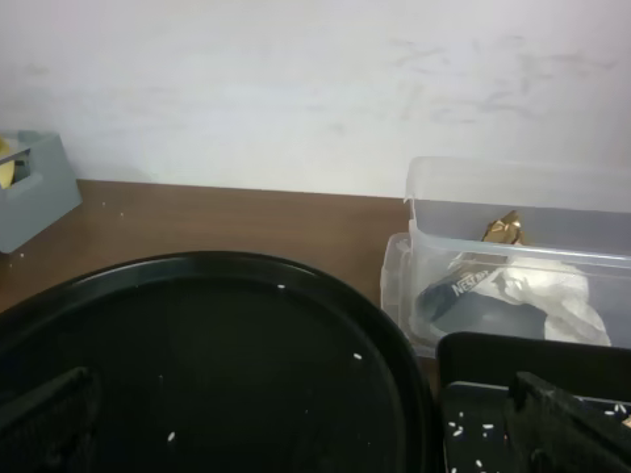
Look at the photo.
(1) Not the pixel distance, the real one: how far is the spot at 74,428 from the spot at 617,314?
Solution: 32.7 centimetres.
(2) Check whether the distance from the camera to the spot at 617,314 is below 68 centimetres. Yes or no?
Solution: Yes.
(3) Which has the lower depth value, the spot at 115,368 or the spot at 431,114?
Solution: The spot at 115,368.
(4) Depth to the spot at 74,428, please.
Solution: 8.4 centimetres.
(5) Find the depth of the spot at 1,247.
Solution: 47.3 centimetres.
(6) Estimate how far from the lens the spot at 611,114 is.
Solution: 52.7 centimetres.
